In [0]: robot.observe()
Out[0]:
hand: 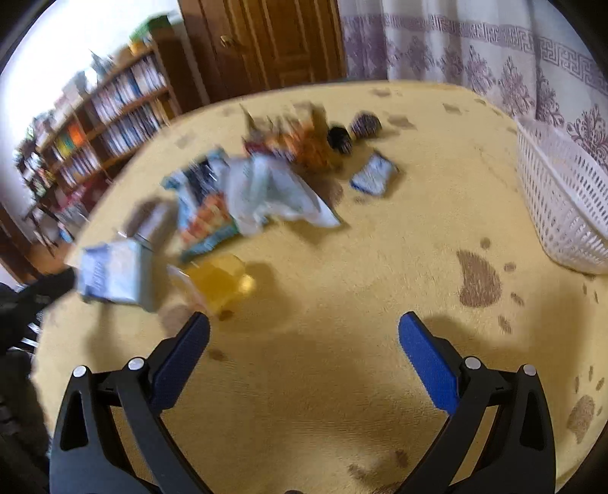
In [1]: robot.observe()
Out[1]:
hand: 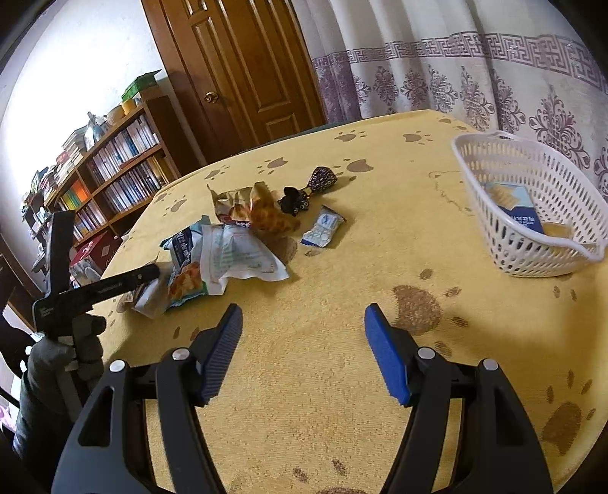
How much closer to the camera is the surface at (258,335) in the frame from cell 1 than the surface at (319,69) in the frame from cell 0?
77.4 centimetres
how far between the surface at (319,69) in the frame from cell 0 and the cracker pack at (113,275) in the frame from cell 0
~127.4 centimetres
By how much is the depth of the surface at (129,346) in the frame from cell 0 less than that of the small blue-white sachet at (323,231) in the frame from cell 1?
8.9 centimetres
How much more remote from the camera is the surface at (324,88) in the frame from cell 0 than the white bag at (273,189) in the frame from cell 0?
~22.0 centimetres
